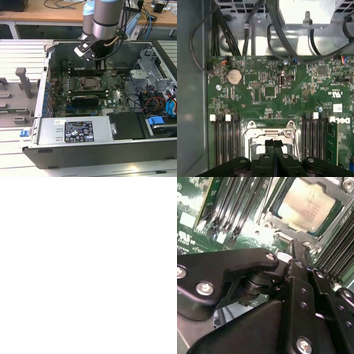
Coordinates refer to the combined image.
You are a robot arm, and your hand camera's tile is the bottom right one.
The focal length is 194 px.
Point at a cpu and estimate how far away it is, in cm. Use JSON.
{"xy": [308, 204], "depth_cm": 17.9}
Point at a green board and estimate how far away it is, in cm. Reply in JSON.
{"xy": [177, 195], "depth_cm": 18.0}
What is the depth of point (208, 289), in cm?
6.9
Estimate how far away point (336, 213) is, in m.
0.190
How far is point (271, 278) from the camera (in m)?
0.111
